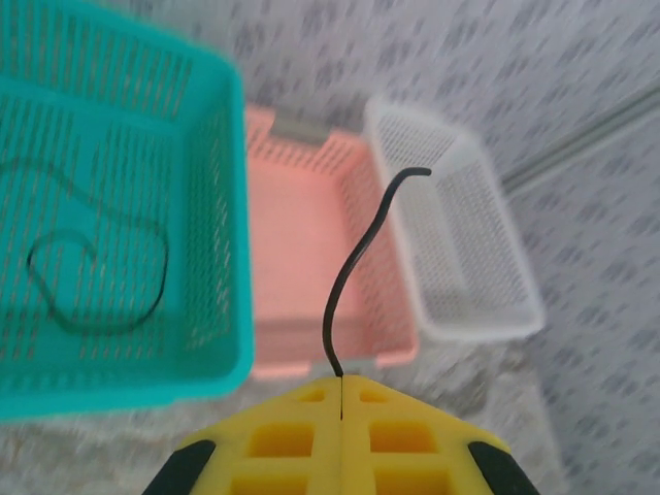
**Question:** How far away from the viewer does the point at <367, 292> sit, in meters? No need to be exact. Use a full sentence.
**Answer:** The distance from the camera to the point at <367, 292> comes out to 0.52 metres.

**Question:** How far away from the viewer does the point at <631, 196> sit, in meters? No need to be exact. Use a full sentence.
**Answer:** The distance from the camera to the point at <631, 196> comes out to 0.67 metres.

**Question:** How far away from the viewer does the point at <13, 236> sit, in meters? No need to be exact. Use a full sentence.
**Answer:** The distance from the camera to the point at <13, 236> comes out to 0.35 metres.

